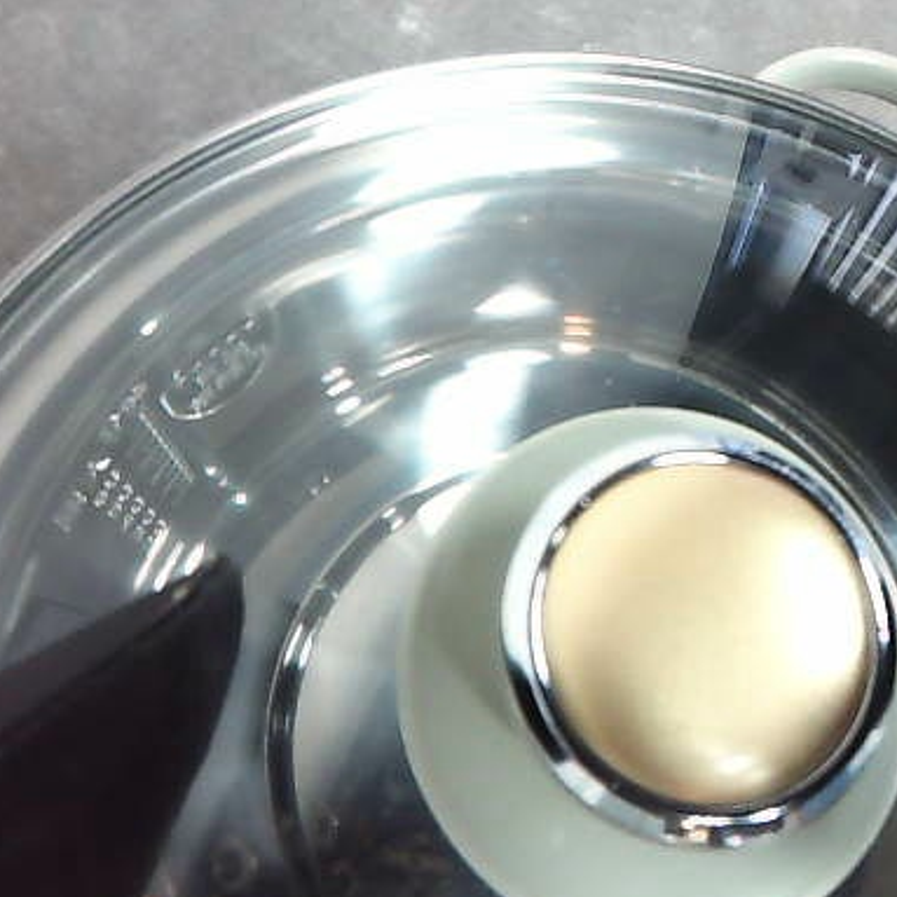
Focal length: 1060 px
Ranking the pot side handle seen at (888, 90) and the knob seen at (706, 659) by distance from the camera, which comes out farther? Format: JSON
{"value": "pot side handle"}
